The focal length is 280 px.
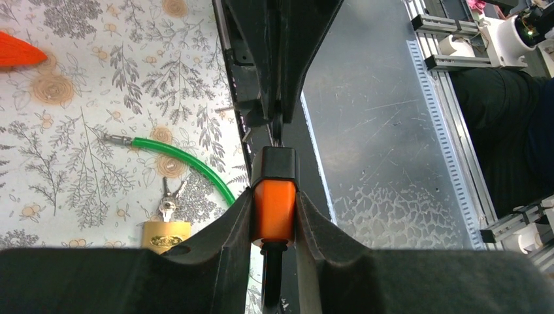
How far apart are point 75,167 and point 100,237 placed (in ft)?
0.303

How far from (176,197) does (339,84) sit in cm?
37.1

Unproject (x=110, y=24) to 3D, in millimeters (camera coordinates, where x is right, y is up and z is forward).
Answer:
(-243, 196, 403)

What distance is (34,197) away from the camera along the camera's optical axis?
32.2cm

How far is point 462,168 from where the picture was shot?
65.7 cm

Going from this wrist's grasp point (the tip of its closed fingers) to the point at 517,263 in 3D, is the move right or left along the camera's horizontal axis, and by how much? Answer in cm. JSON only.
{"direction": "right", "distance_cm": 3.0}

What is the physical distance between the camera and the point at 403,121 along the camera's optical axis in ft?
2.000

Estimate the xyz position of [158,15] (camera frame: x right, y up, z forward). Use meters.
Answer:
(-0.188, 0.226, 0.436)

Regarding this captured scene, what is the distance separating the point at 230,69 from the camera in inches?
18.35

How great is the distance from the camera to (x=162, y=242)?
1.153ft

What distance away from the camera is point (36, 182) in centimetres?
32.6

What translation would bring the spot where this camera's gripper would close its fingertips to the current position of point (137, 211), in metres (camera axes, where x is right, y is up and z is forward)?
(-0.181, -0.048, 0.213)

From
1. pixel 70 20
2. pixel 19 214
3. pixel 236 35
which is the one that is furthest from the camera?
pixel 236 35

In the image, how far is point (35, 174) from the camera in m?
0.328

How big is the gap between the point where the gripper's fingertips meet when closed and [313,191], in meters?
0.331

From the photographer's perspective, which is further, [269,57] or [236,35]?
[236,35]

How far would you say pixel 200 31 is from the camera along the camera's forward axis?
0.460 m

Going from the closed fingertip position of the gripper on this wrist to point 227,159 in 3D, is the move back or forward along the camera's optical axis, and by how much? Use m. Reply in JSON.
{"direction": "forward", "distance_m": 0.279}

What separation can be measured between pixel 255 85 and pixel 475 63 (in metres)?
0.647

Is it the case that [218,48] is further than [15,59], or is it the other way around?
[218,48]

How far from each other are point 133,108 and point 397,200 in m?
0.487

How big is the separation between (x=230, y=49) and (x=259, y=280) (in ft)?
1.217

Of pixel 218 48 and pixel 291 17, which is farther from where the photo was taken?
pixel 218 48

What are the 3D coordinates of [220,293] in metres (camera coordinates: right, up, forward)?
(-0.013, -0.029, 0.061)

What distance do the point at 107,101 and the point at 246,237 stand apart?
366 millimetres

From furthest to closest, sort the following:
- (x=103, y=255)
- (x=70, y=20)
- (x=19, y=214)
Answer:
(x=70, y=20), (x=19, y=214), (x=103, y=255)

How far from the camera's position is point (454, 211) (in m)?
0.610
